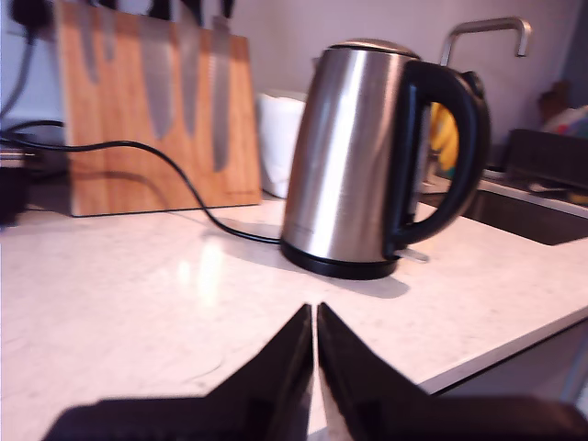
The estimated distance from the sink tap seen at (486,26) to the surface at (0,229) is 107.3 cm.
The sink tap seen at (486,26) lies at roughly 101.3 cm from the camera.
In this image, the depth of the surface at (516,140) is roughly 109.9 cm.
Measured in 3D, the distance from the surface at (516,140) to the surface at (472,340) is 90.0 cm.
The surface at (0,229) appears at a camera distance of 46.3 cm.
